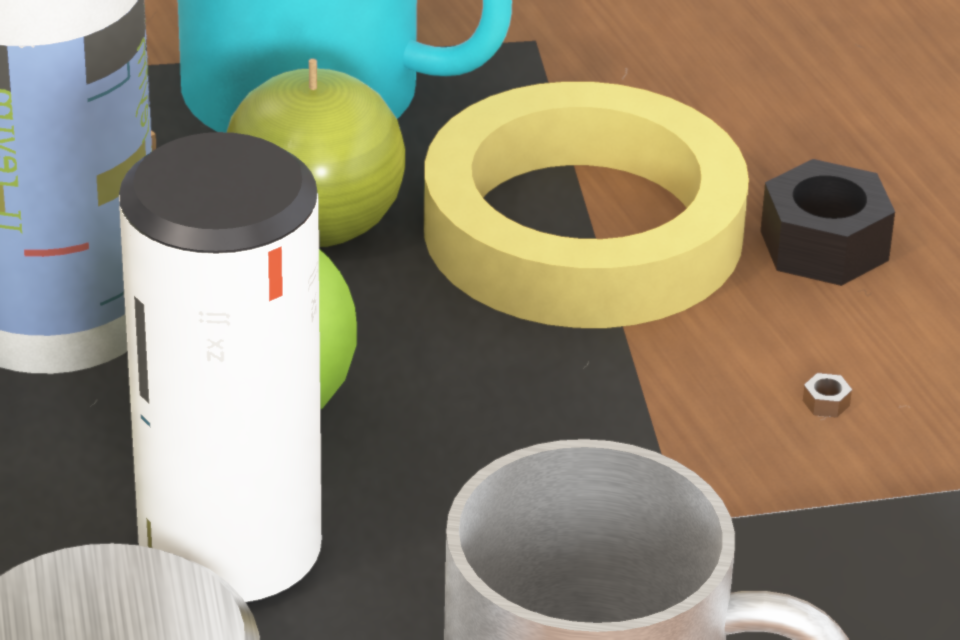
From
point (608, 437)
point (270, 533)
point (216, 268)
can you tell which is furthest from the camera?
point (608, 437)

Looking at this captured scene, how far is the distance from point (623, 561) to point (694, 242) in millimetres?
215

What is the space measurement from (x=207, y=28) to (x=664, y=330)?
193 mm

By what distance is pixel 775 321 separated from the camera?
102.3cm

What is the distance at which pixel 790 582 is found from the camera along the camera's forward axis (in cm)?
91.2

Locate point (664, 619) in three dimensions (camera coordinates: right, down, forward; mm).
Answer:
(44, 71, 751)

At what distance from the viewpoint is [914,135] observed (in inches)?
43.68

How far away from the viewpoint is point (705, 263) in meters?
1.022

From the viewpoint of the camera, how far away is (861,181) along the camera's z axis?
1051 mm

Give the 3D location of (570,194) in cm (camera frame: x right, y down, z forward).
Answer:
(3.1, -4.3, 107.6)

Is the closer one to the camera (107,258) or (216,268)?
(216,268)

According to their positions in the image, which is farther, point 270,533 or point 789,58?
point 789,58

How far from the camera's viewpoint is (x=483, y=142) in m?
1.059

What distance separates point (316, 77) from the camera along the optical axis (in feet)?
3.352

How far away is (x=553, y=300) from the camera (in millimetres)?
1013

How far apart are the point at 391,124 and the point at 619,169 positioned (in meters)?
0.096

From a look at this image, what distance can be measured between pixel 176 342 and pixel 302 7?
237 mm
